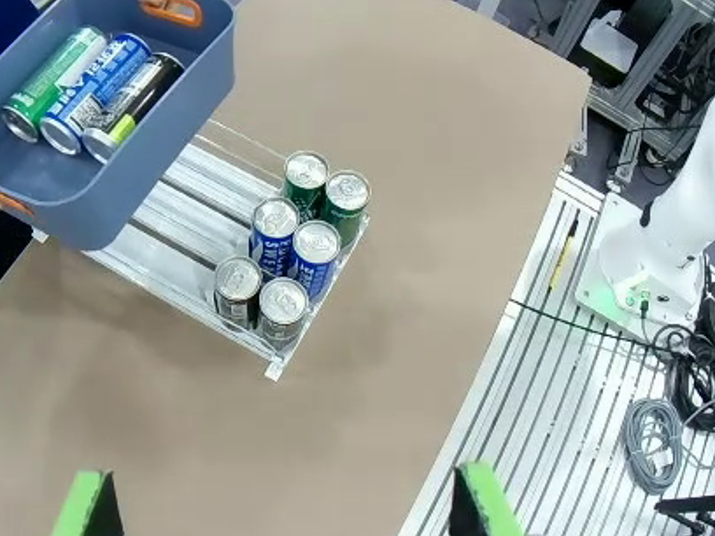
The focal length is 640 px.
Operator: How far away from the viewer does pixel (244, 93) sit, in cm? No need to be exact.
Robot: 91 centimetres
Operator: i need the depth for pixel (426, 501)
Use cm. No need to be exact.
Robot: 84 centimetres
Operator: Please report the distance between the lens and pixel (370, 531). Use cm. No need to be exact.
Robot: 70 centimetres
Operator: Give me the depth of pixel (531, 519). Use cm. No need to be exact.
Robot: 86 centimetres
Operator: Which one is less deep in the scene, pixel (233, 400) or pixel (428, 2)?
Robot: Pixel (233, 400)
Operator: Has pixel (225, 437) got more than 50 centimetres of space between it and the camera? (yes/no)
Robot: Yes
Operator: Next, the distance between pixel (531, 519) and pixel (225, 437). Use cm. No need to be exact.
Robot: 48 centimetres
